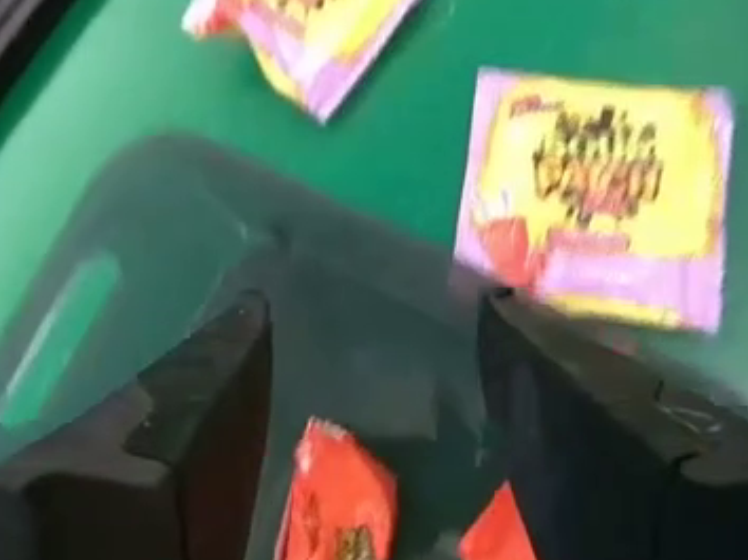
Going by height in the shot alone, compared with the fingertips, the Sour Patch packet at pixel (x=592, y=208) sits higher.
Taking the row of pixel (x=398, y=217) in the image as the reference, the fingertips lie below it.
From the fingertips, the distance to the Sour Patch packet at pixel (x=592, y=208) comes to 13.9 cm.
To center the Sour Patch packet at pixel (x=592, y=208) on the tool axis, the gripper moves 8.0 cm right and 2.2 cm down.
